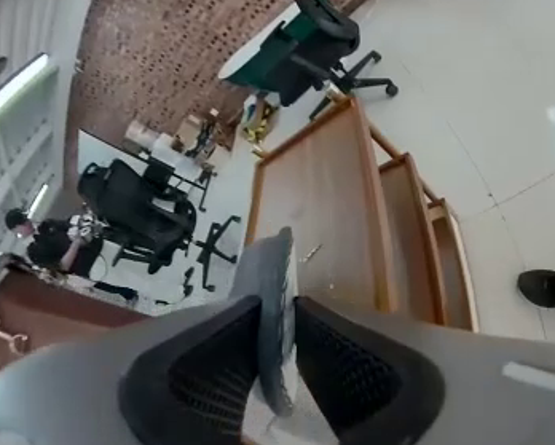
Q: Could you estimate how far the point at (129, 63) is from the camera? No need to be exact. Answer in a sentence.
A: The camera sees the point at (129, 63) at a depth of 238 cm.
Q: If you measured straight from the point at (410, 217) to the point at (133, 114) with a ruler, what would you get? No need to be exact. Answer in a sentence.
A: The distance separating the point at (410, 217) and the point at (133, 114) is roughly 386 cm.
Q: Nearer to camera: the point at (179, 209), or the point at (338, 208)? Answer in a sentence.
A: In the depth comparison of the point at (179, 209) and the point at (338, 208), the closer one is the point at (338, 208).
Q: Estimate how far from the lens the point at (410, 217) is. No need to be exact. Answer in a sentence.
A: The point at (410, 217) has a depth from the camera of 48 cm.
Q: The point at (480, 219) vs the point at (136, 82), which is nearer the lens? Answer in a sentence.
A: When the point at (480, 219) and the point at (136, 82) are compared by distance to the camera, the closer is the point at (480, 219).
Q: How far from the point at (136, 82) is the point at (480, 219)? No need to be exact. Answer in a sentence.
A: The straight-line distance between the point at (480, 219) and the point at (136, 82) is 374 cm.
